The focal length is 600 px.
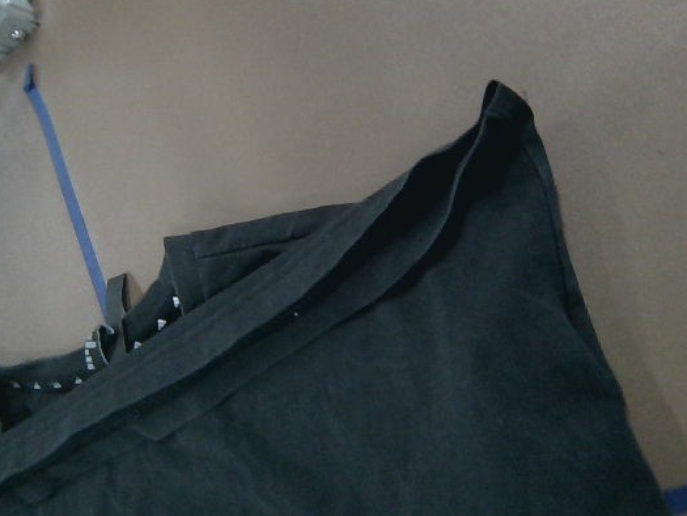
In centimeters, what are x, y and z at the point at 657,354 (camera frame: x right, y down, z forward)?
(11.8, 3.6, 22.8)

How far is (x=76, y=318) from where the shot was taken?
379 mm

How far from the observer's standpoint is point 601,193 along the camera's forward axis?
0.237 m

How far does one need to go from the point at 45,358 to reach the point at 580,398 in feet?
1.044

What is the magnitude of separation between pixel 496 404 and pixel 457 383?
0.018 meters

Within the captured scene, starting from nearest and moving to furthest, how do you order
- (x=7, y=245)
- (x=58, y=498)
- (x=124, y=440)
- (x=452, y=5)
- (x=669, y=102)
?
(x=669, y=102) → (x=452, y=5) → (x=124, y=440) → (x=58, y=498) → (x=7, y=245)

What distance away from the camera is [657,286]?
8.98 inches

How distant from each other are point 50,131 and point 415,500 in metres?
0.314

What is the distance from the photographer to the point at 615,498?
8.88 inches

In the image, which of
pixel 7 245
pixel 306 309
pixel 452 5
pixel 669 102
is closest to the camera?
pixel 669 102

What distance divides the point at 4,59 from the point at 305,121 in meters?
0.242

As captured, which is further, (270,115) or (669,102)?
(270,115)

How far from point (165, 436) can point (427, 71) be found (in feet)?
0.783

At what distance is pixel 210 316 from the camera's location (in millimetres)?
318

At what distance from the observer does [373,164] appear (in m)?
0.283

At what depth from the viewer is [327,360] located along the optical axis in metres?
0.290

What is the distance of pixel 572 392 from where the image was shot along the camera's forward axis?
235 mm

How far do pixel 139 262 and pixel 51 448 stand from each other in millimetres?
132

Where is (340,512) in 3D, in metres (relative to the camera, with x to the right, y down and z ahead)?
(-0.001, 0.120, 0.287)

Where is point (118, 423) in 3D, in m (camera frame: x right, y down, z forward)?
(-0.130, 0.095, 0.350)

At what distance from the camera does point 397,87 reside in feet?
0.909

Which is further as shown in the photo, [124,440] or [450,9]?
[124,440]

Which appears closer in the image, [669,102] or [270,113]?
[669,102]
